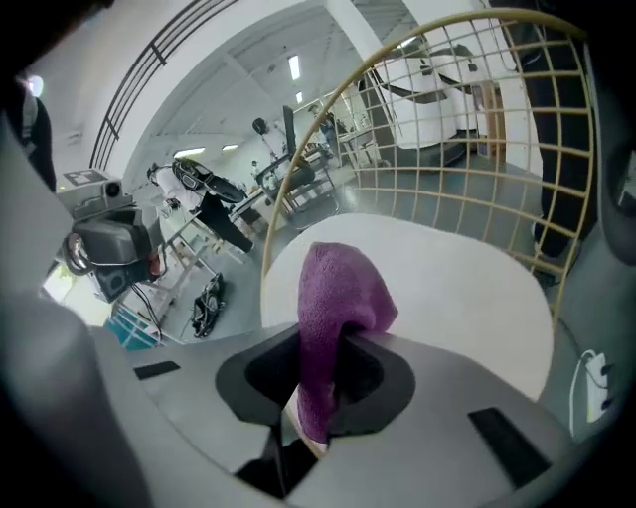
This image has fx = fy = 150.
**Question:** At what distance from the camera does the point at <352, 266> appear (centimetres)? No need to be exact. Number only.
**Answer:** 10

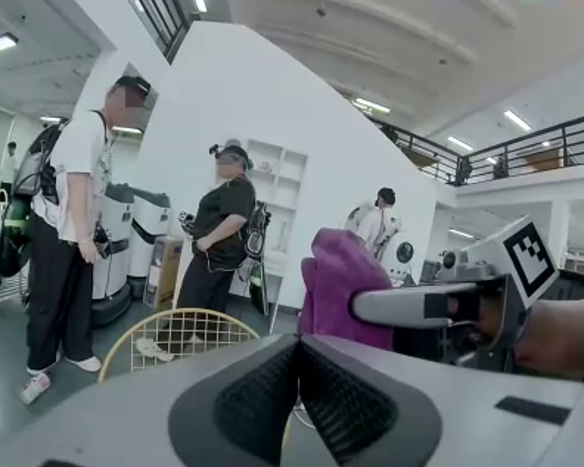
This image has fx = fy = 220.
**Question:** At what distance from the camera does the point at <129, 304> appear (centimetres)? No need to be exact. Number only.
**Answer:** 171

